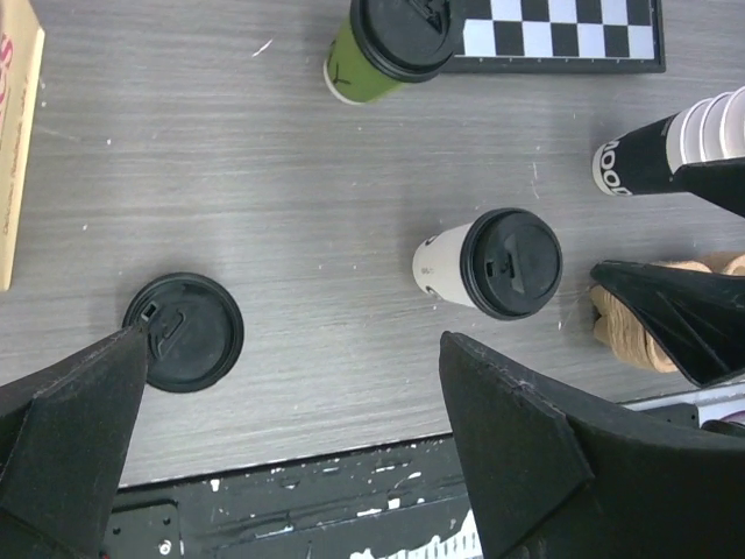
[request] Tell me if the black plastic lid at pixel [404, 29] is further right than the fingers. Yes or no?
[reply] yes
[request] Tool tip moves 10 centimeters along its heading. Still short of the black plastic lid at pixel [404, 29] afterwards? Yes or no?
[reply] yes
